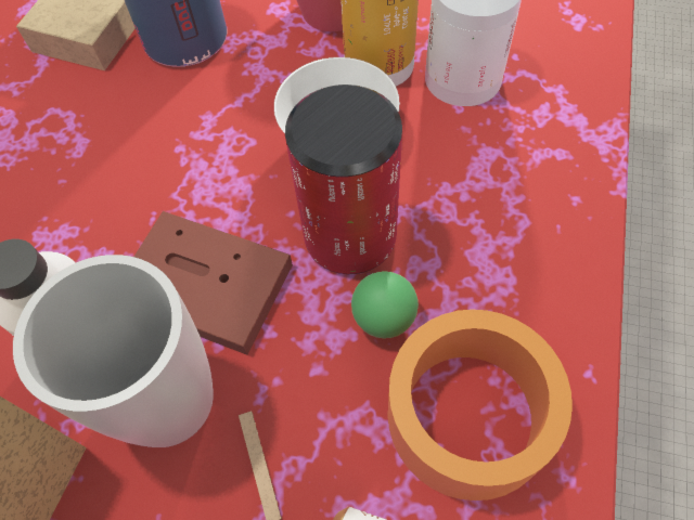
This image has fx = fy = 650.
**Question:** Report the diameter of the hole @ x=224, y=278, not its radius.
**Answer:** About 0.7 cm

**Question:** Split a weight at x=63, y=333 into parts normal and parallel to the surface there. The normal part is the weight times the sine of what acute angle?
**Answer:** About 2°

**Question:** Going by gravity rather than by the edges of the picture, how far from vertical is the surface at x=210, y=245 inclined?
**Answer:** About 90°

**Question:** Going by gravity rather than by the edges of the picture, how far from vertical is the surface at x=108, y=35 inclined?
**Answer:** About 0°

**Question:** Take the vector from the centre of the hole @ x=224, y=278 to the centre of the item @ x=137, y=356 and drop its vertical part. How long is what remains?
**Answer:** About 8.5 cm

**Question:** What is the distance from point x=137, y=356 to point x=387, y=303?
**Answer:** About 16.2 cm

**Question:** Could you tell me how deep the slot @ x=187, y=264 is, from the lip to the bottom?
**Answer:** About 0.5 cm

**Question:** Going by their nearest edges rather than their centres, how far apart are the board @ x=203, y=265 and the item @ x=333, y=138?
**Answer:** About 1.4 cm

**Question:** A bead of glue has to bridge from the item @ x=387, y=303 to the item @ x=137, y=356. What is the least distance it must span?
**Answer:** About 9.4 cm

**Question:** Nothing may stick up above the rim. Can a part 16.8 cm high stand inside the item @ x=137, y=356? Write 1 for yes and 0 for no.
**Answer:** 0

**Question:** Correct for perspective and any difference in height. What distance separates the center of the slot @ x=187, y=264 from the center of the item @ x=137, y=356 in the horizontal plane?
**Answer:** About 9.0 cm

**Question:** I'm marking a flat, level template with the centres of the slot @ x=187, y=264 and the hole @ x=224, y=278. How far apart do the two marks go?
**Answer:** About 2.8 cm

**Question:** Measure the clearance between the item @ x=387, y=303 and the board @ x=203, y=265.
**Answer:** About 5.3 cm

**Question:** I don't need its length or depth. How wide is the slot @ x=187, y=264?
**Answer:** About 0.9 cm

